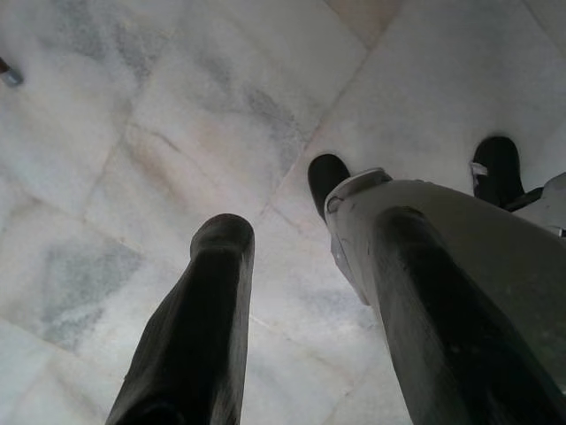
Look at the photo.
farther object (the surface at column 25, row 220 | the surface at column 415, row 245) - the surface at column 25, row 220
closest to lens, the surface at column 44, row 364 or the surface at column 195, row 65 - the surface at column 195, row 65
the surface at column 298, row 220 observed depth - 59.3 cm
spatial distance the surface at column 352, row 386 to the surface at column 273, row 258 - 27.1 cm
depth reading for the surface at column 352, row 386 - 63.8 cm
Euclidean distance the surface at column 25, row 220 to the surface at column 44, row 364 - 27.0 cm
the surface at column 273, row 258 camera distance - 60.6 cm
spatial distance the surface at column 415, row 245 to the surface at column 195, row 65 - 55.9 cm
